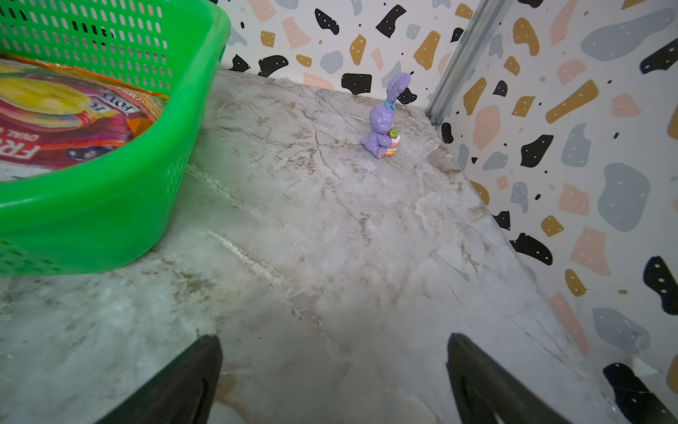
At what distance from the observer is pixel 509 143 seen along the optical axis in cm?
34.4

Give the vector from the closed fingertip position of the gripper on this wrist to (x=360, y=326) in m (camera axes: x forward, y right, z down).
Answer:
(0.074, 0.018, 0.026)

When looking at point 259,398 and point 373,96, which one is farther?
point 373,96

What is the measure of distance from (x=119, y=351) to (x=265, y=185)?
14.6 centimetres

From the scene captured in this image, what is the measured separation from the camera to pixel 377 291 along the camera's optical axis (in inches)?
7.42

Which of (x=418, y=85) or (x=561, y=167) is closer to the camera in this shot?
(x=561, y=167)

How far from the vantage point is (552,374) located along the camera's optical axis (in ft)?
0.593

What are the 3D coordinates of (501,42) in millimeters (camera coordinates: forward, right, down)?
(360, 255, -238)

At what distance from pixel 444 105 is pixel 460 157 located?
0.102 metres

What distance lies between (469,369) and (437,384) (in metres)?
0.099

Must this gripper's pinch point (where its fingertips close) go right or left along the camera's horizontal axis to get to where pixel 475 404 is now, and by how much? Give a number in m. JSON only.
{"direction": "right", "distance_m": 0.047}

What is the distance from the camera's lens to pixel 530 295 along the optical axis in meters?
0.224

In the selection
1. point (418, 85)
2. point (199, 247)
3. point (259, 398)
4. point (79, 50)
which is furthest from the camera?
point (418, 85)

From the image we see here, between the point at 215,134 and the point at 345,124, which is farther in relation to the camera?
the point at 345,124

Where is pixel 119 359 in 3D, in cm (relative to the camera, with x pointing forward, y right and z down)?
(12.8, -11.6, 7.5)

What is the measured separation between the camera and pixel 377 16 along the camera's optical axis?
365mm

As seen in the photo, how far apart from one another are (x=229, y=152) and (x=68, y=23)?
0.571 ft

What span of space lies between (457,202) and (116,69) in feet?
1.292

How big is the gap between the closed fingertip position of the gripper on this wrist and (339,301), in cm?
8.2

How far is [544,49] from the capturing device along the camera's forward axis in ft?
0.999

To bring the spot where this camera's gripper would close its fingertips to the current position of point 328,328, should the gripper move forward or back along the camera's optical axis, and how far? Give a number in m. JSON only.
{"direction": "forward", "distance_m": 0.068}

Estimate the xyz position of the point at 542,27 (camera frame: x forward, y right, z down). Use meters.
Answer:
(0.308, 0.271, -0.223)

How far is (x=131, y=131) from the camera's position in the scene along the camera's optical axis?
0.559ft

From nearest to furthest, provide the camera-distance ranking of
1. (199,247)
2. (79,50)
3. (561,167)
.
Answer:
(199,247)
(79,50)
(561,167)

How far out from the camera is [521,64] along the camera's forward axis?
33.1cm

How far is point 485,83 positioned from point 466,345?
0.432 meters

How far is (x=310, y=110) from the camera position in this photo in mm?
338
